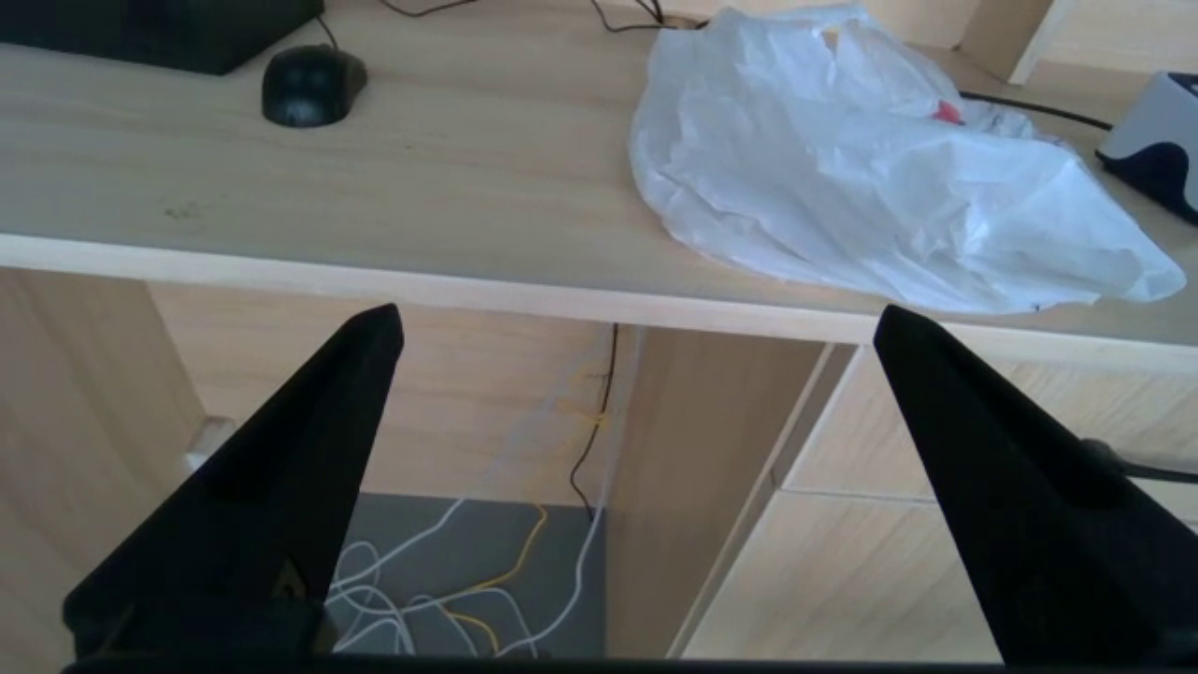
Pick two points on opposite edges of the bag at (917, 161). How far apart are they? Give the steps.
Real span ≈ 25.9 cm
Edges: (639, 105), (1114, 201)
Apparent span = √((1114 − 639)² + (201 − 105)²) = 485 px
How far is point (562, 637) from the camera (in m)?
1.068
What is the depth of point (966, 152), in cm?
22.4
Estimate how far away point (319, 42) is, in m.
0.476
